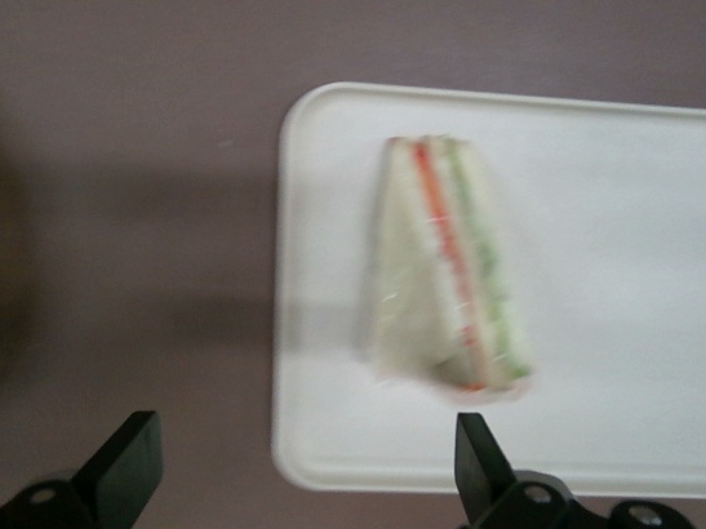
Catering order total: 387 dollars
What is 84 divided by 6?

84 divided by 6 is 14.

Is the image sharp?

No, the image is rather blurry and the lighting is somewhat dim.

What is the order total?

387 dollars

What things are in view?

A wrapped sandwich, a white tray and two black gripper fingers are in view.

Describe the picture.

A wedge-shaped wrapped sandwich lies on a white tray on a brownish surface, with black gripper fingers at the bottom edge.

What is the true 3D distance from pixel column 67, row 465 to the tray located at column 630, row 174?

Approximately 42.0 centimeters.

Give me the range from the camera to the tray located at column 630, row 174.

That's 31.3 centimeters.

